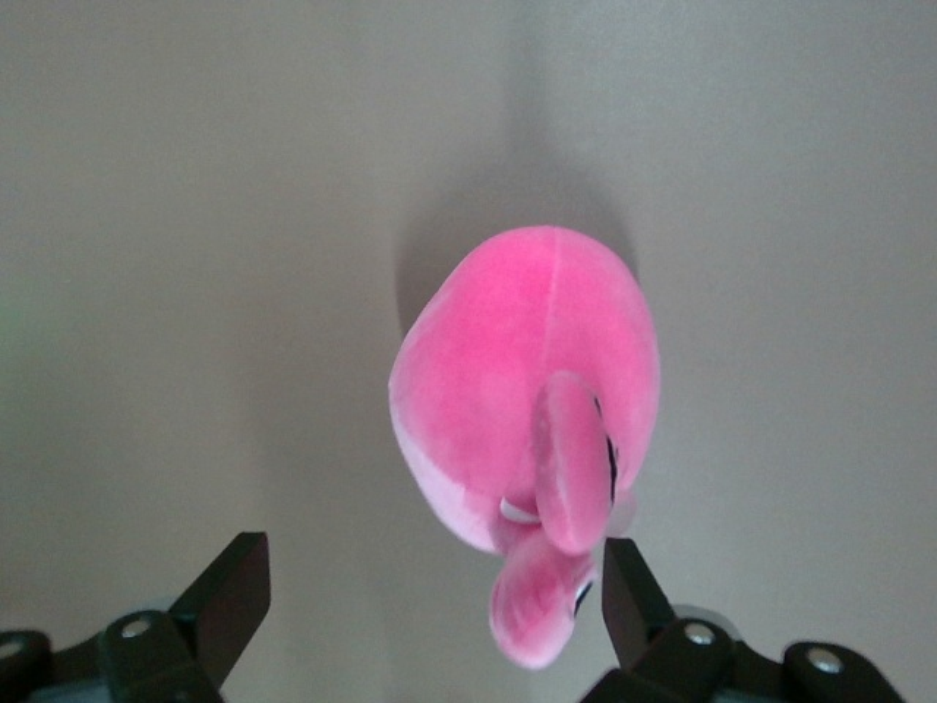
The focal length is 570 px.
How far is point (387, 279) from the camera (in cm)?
37.6
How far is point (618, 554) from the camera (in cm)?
13.9
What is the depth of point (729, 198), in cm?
32.8
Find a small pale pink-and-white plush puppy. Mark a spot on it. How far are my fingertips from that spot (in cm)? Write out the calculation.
Where the fingertips would meet: at (437, 572), depth: about 16.4 cm
Small pale pink-and-white plush puppy: at (524, 380), depth: about 23.4 cm
Ahead = object depth - fingertip depth = 23.4 - 16.4 = 7.0 cm
Right of the fingertips: about 3.2 cm
Down from the fingertips: about -5.3 cm
Straight-line distance = sqrt(ahead^2 + right^2 + down^2) = sqrt(7.0^2 + 3.2^2 + (-5.3)^2) = 9.3 cm
